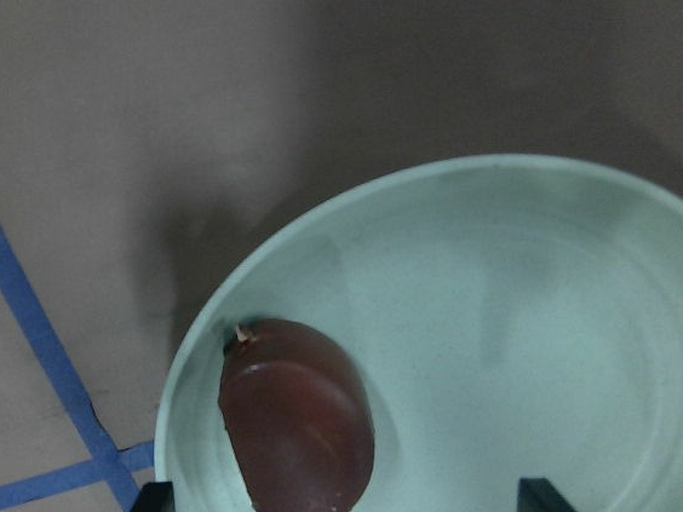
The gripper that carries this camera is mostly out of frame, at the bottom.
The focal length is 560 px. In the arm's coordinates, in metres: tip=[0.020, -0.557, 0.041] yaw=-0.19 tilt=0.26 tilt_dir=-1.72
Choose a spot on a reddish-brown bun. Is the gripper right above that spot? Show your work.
Reddish-brown bun: at (297, 442)
Spot straight below the gripper: (341, 491)
Error right in the picture ≈ -0.013 m
Error up in the picture ≈ 0.017 m
Picture right, in the arm's axes = (cos(yaw), sin(yaw)) = (cos(-0.19), sin(-0.19)) = (0.982, -0.189)
Picture up, in the arm's axes = (-sin(yaw), cos(yaw)) = (0.189, 0.982)
Move = error right * picture right + error up * picture up = -0.013 * (0.982, -0.189) + 0.017 * (0.189, 0.982) = (-0.010, 0.019) m
New position = tip + move = (0.020, -0.557) + (-0.010, 0.019) = (0.010, -0.538) m
Length of the move = sqrt((-0.010)^2 + 0.019^2) = 0.021 m
Lined up (within 0.02 m)? 0.021 >= 0.02, so no
